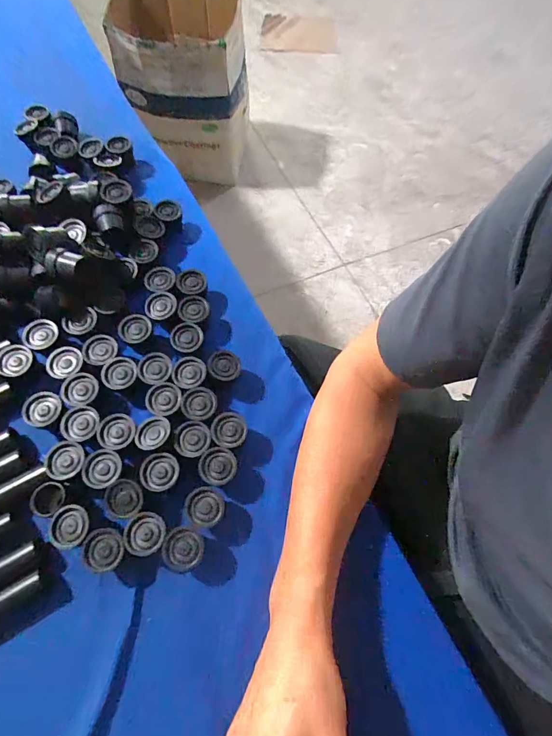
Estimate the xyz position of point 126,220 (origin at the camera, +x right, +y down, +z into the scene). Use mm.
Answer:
(-177, -176, 448)

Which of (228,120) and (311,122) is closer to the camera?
(228,120)

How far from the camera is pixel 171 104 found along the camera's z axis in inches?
45.09

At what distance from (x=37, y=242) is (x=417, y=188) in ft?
5.089

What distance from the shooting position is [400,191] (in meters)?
1.542

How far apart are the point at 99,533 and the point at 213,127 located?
4.228 ft

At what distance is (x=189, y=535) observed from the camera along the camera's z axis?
0.334m

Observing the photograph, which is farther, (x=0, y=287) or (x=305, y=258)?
(x=305, y=258)

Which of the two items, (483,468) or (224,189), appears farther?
(224,189)

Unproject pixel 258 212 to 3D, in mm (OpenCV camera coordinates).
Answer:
(-65, -584, 1421)

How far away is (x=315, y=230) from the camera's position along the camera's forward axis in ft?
4.552

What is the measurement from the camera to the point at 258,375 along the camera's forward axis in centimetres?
42.5

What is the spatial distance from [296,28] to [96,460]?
2.237m

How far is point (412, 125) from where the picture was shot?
1.703 meters

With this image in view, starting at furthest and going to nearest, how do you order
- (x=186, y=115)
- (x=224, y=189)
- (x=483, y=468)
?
(x=224, y=189) > (x=186, y=115) > (x=483, y=468)

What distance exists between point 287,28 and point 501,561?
229.2cm

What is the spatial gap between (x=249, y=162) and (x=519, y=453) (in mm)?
1414

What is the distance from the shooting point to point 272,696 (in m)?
0.248

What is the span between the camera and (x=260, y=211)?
4.660ft

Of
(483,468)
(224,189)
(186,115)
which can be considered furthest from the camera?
(224,189)

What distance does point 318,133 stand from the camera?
1.568 meters

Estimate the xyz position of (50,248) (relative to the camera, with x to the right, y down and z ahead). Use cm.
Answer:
(-23.4, -12.4, 39.1)

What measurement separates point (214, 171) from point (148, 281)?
110.3cm
